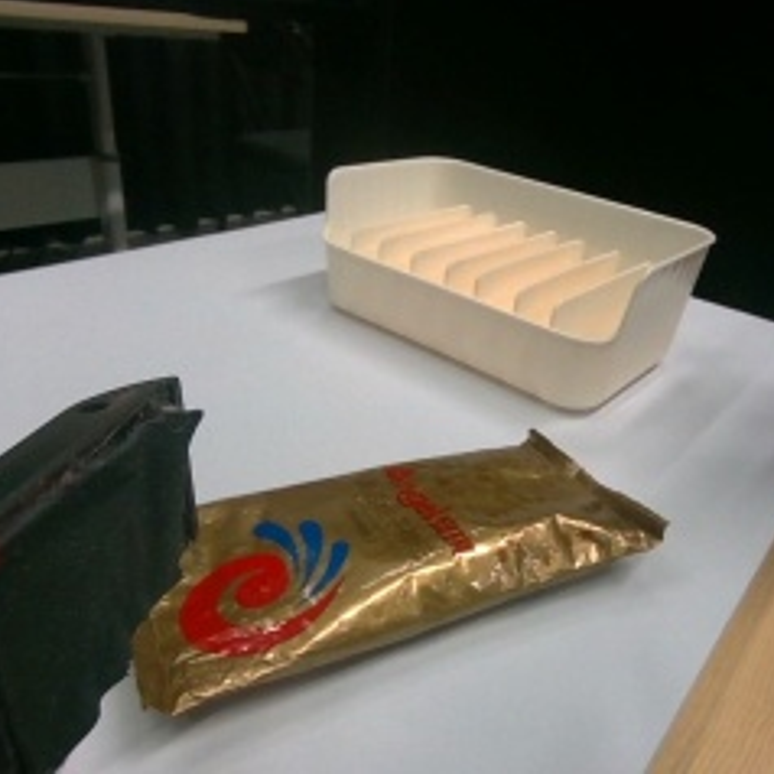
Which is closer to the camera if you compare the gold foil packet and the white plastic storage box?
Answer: gold foil packet
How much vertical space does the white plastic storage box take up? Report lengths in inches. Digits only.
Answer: 3.5
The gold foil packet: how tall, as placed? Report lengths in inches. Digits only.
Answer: 1.1
